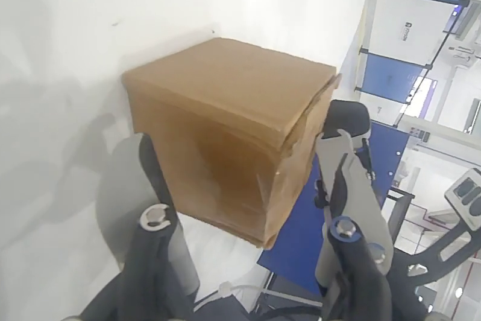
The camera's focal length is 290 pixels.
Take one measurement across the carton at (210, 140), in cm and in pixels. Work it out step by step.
True span ≈ 10.4 cm
Edge pixels: (187, 215), (241, 42)
Apparent span = √((241 − 187)² + (215 − 42)²) = 181 px
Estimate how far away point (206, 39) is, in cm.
17.7
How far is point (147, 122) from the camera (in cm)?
13.5
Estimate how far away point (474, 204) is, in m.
0.205
